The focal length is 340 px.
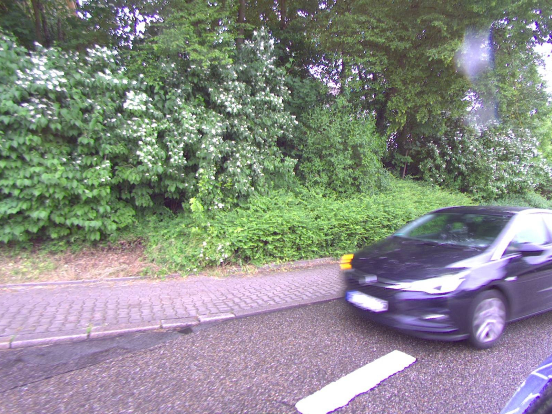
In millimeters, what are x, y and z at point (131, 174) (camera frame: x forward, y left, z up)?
(6005, 2572, 550)

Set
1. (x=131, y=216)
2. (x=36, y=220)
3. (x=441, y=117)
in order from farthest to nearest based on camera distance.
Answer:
1. (x=441, y=117)
2. (x=131, y=216)
3. (x=36, y=220)

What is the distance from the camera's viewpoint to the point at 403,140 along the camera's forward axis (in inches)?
614

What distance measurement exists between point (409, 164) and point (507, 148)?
12.2 ft

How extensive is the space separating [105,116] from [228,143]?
228 centimetres

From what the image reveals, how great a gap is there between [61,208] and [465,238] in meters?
6.73

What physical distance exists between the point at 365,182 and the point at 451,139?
6.27 meters

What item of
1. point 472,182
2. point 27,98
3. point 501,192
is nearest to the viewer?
point 27,98

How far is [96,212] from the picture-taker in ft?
20.1

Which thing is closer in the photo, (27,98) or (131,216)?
(27,98)

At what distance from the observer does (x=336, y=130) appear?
8.90m

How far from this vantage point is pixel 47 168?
5419 mm

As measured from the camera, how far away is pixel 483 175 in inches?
480

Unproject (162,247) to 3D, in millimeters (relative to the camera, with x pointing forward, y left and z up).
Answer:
(6328, 2116, -728)

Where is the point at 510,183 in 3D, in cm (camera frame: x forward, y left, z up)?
(1362, -915, 87)

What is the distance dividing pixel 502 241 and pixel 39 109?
21.5 ft

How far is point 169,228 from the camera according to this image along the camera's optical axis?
663 centimetres

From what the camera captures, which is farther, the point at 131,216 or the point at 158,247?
the point at 131,216

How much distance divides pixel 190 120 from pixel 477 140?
11.7 meters

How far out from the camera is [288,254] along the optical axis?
7184mm

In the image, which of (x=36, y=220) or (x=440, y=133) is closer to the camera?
(x=36, y=220)

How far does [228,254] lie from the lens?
20.3 feet

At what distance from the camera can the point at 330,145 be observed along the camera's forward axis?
878cm
